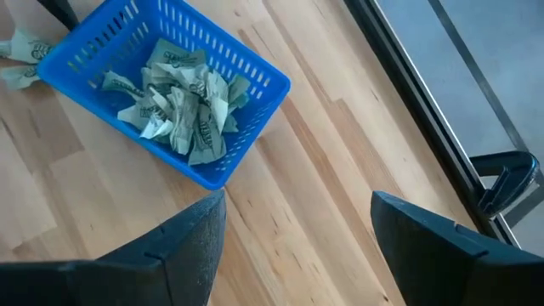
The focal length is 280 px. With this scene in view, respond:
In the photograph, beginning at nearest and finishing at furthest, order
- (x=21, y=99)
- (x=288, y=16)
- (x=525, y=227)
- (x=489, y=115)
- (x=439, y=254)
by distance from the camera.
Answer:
1. (x=439, y=254)
2. (x=21, y=99)
3. (x=288, y=16)
4. (x=525, y=227)
5. (x=489, y=115)

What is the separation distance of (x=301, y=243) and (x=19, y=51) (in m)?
0.30

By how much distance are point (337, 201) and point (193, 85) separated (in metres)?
0.18

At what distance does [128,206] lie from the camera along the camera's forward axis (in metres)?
0.24

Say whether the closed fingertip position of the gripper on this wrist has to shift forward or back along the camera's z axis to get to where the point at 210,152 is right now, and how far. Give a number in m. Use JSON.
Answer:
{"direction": "forward", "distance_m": 0.140}

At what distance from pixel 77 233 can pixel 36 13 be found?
199 mm

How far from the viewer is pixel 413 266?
7.9cm

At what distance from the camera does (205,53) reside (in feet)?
0.82

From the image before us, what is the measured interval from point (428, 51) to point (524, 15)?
0.78 m

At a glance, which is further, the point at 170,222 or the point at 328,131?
the point at 328,131

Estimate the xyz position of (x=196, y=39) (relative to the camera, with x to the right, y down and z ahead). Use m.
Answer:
(-0.071, -0.102, 0.245)

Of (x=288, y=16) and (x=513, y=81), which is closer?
(x=288, y=16)

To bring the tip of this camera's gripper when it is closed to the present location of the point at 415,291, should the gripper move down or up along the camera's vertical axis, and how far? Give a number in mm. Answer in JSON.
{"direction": "down", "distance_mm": 21}

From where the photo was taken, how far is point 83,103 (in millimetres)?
190

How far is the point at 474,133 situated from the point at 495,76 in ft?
1.25

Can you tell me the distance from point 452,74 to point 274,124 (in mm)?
1439

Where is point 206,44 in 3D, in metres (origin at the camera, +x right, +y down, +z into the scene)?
(-0.062, -0.097, 0.244)

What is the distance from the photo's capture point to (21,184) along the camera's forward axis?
0.22m

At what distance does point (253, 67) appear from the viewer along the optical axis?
0.24 m

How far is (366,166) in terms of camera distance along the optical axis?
0.30 m

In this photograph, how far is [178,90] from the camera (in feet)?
0.77

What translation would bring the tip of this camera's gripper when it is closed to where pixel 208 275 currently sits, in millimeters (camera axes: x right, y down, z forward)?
(-32, 20, -23)

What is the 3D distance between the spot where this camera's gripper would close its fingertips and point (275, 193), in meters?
0.17

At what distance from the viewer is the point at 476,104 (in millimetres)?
1370

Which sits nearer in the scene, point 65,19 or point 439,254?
point 439,254

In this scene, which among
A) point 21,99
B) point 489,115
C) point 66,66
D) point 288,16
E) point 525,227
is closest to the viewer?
point 66,66

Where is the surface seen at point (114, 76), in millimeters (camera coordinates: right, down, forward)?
(-140, -67, 235)
